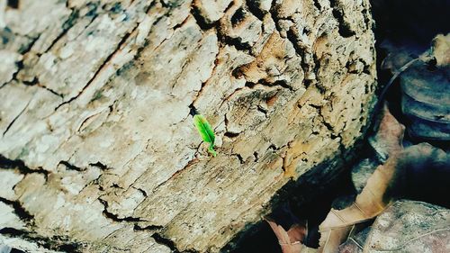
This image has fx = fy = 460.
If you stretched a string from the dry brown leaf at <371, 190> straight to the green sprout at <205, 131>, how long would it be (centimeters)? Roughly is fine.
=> 12 cm
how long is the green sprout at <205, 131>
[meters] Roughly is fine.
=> 0.02 m
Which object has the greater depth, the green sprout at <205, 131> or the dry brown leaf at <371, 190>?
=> the dry brown leaf
